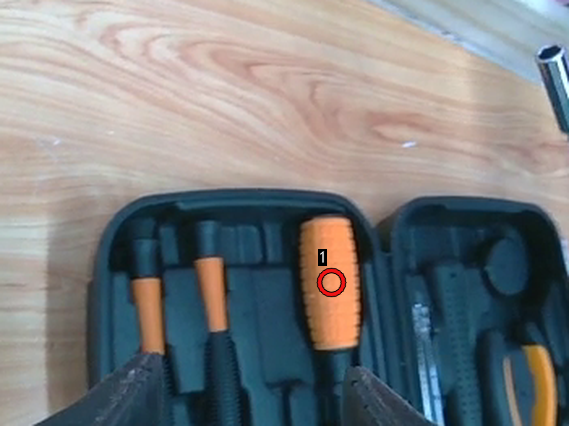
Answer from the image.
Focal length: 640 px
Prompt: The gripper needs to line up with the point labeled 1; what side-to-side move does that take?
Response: Right 3.5cm

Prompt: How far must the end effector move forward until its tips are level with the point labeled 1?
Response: 11.3cm

